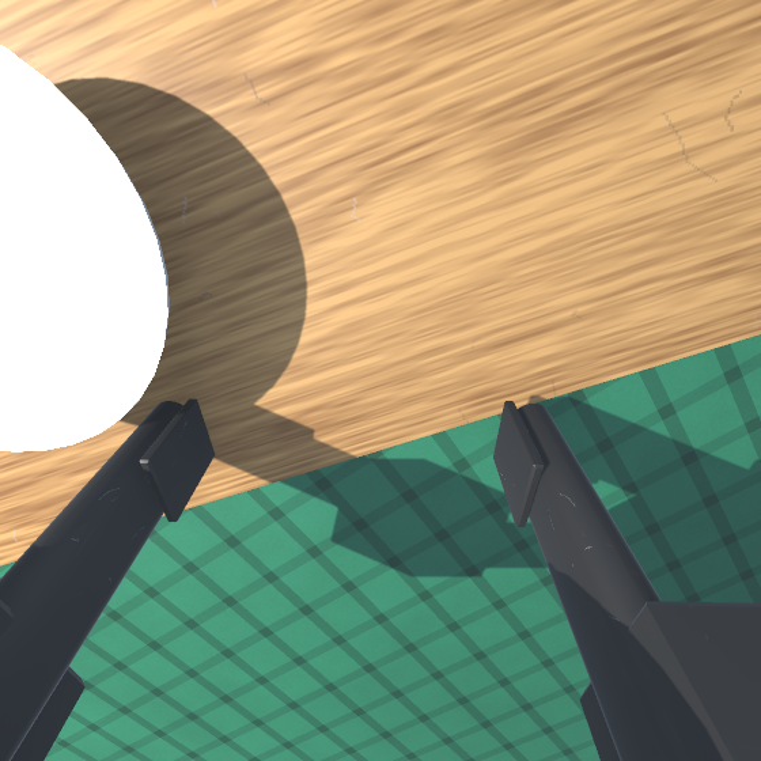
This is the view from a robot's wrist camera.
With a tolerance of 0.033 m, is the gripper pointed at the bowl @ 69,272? No.
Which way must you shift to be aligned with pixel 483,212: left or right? Right.
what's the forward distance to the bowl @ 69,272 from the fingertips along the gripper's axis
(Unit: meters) 0.008 m.
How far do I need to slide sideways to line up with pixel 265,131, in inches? 0.7 in left.
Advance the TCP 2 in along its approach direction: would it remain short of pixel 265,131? No.
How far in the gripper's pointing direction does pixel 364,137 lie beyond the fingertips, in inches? 0.8 in.
